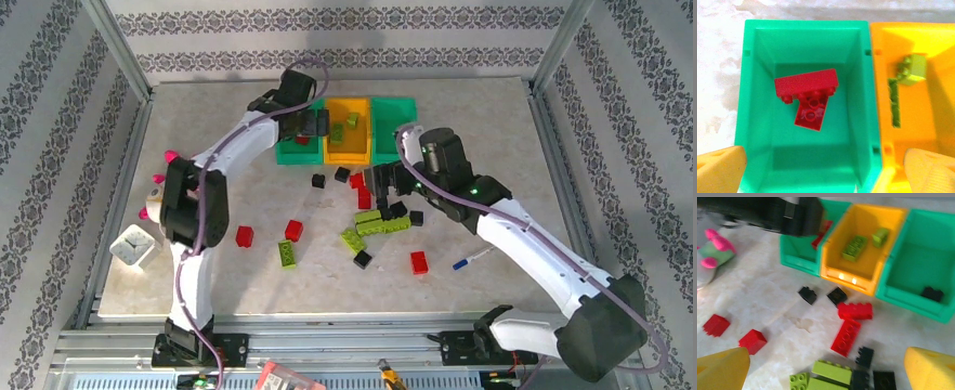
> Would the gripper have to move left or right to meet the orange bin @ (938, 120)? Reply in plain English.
Pretty sure it's right.
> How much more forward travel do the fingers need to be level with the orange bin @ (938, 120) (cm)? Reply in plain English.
11cm more.
